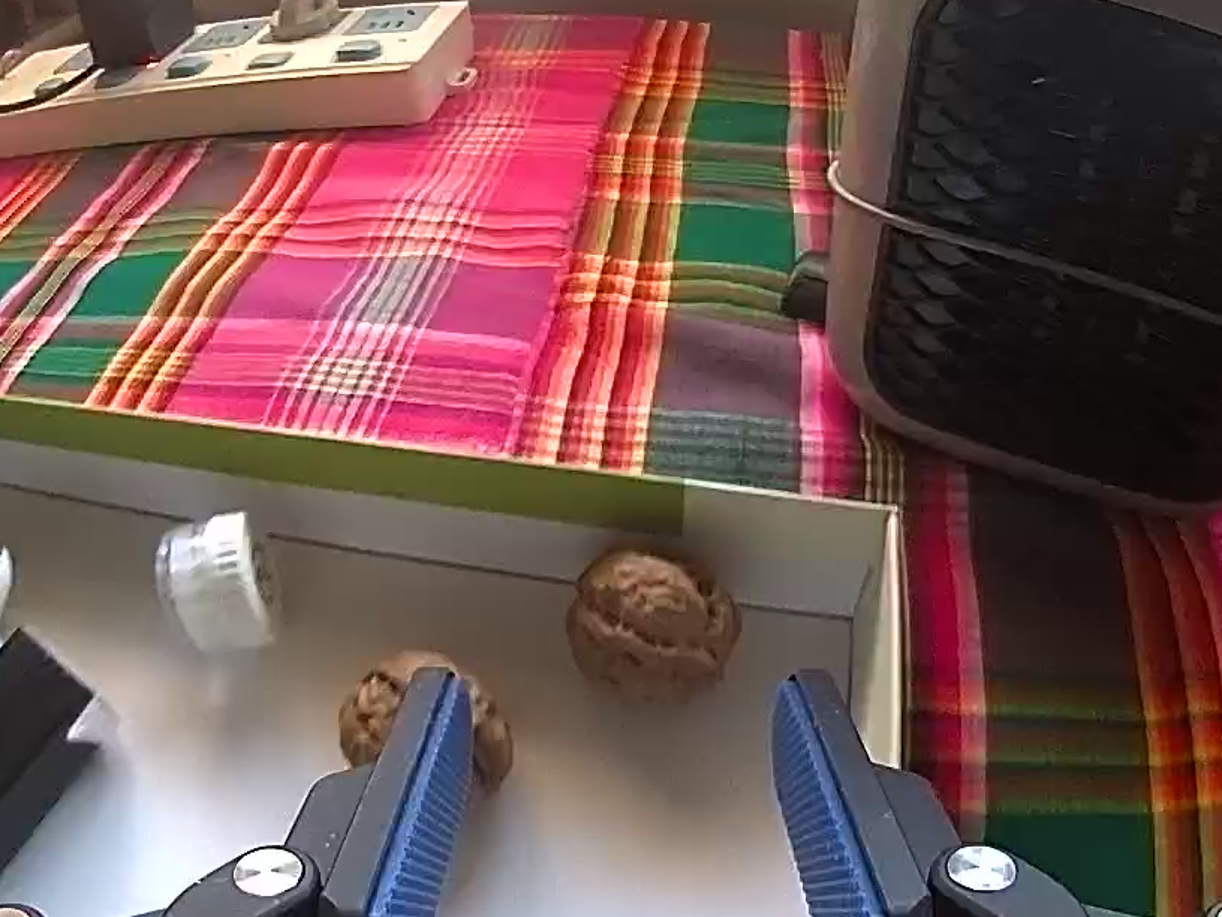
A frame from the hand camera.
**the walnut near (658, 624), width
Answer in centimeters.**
I'd say 3 centimeters.

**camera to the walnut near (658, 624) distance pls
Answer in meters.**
The walnut near (658, 624) sits about 0.15 meters away.

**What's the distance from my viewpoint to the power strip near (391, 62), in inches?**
12 inches or so.

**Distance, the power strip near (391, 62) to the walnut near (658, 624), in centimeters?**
The distance is about 26 centimeters.

